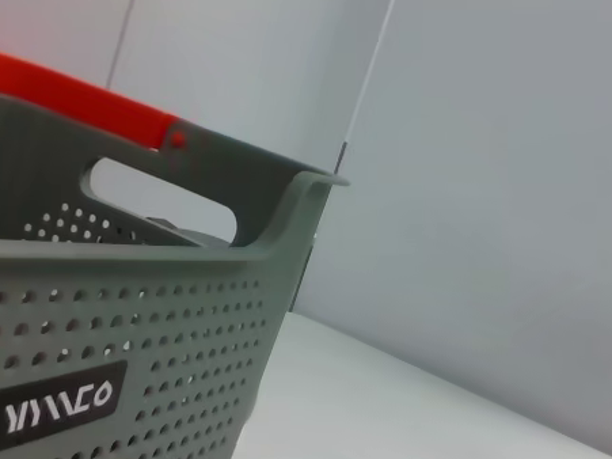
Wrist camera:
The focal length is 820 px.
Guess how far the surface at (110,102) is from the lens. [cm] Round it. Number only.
50
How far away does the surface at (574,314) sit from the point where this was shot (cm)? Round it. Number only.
85
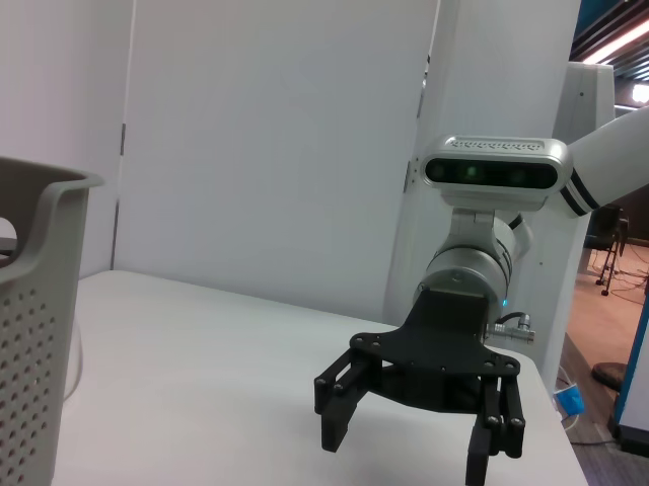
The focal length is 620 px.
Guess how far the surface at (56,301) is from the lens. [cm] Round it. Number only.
33
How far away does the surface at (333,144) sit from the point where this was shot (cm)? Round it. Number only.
84
